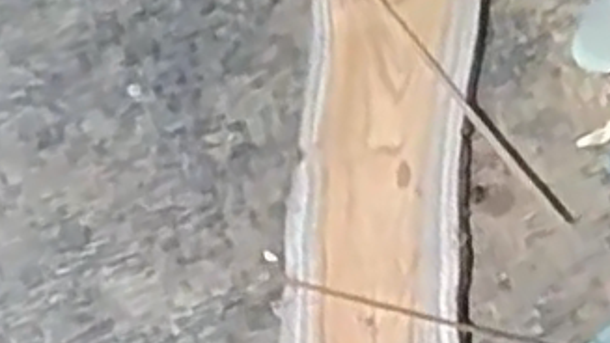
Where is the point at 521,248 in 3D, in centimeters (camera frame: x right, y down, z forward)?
(20.5, 7.3, 107.1)

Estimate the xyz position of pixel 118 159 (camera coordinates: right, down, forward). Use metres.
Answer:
(-0.177, -0.011, 1.082)

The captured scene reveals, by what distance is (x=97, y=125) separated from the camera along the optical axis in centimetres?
109.4

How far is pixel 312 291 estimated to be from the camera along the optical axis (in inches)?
41.32

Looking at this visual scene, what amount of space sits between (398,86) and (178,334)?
0.316 m

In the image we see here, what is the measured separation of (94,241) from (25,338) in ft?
0.354

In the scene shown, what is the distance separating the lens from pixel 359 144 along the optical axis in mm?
1082

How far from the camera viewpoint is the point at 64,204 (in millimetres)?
1072

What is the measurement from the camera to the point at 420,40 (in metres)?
1.115

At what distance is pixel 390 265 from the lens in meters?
1.055

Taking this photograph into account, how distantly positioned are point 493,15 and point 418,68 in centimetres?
9.7

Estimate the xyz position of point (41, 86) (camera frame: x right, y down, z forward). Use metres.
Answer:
(-0.254, -0.082, 1.103)

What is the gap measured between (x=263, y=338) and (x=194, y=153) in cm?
18.9

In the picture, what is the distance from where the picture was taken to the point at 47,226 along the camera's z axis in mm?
1065

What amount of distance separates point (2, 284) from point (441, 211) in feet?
1.354

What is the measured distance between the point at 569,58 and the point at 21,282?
0.569 m

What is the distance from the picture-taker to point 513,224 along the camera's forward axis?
1.076m

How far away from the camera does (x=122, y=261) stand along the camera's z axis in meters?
1.060
